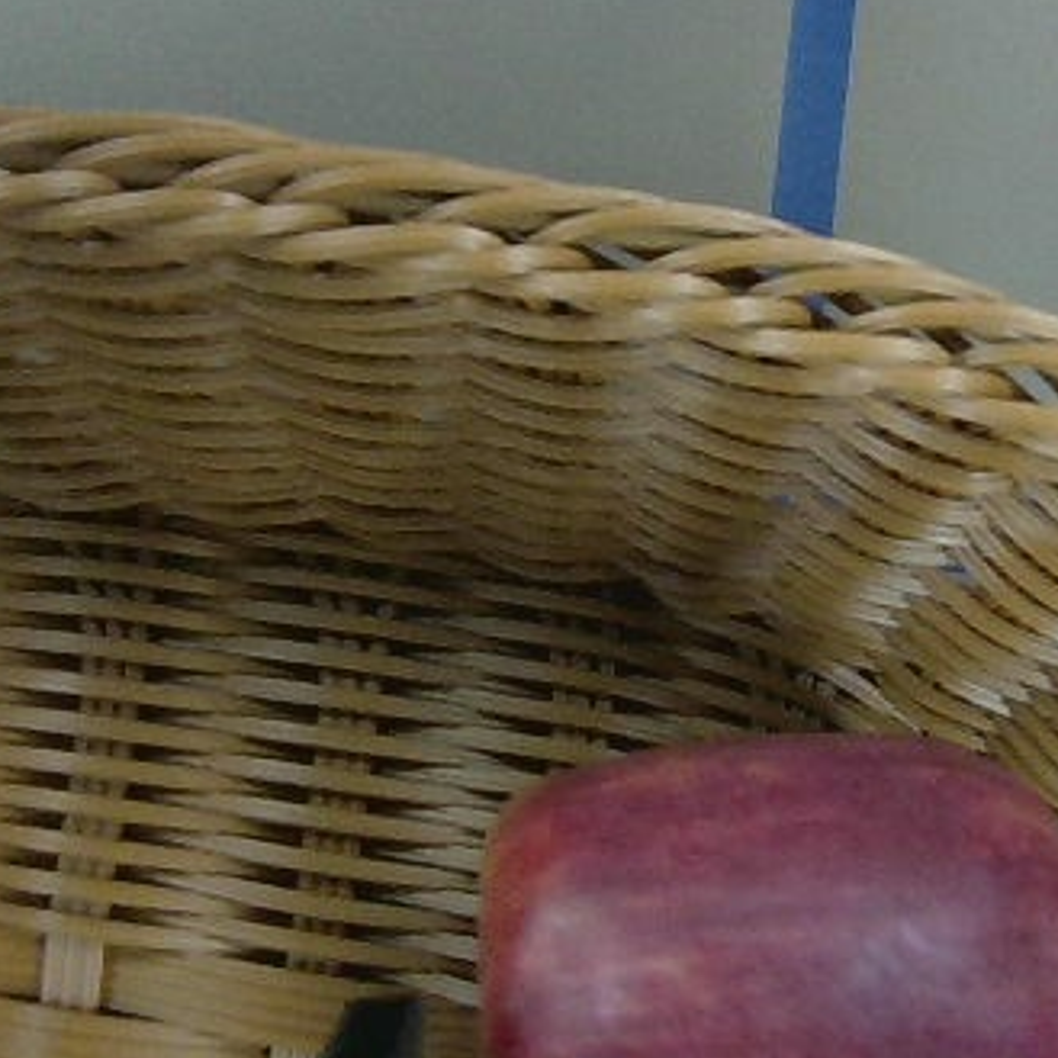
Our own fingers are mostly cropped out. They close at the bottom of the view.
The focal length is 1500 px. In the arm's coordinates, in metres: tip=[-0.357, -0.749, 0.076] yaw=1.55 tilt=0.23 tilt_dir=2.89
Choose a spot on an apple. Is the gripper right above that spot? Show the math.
Apple: at (799, 979)
Spot straight below the gripper: (843, 1026)
Offset right in the picture ≈ -0.004 m
Offset up in the picture ≈ 0.005 m
Picture right, in the arm's axes = (cos(yaw), sin(yaw)) = (cos(1.55), sin(1.55)) = (0.021, 1.000)
Picture up, in the arm's axes = (-sin(yaw), cos(yaw)) = (-1.000, 0.021)
Move = offset right × picture right + offset up × picture up = -0.004 × (0.021, 1.000) + 0.005 × (-1.000, 0.021) = (-0.005, -0.004) m
New position = tip + move = (-0.357, -0.749) + (-0.005, -0.004) = (-0.362, -0.753) m
Length of the move = √((-0.005)² + (-0.004)²) = 0.006 m
Lined up (within 0.02 m)? 0.006 < 0.02, so yes
